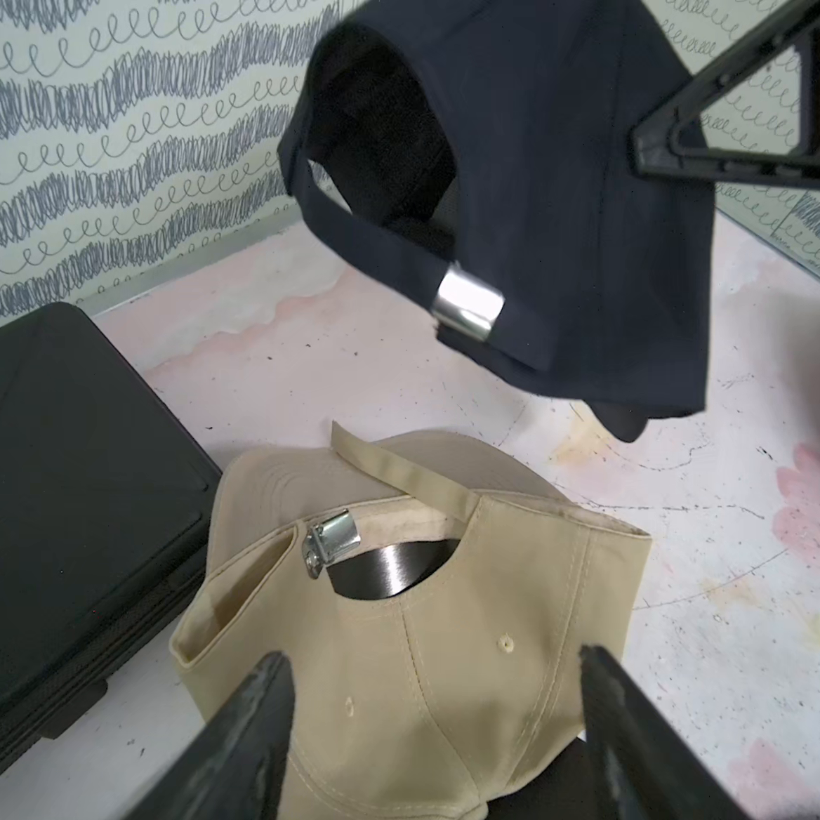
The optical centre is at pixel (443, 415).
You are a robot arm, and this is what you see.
<question>Could you work out the 3D offset from the gripper's fingertips to the shiny metal buckle? Three numbers please, in m, along the camera axes: x right, y down, z forward.</question>
<answer>[0.010, -0.084, 0.061]</answer>
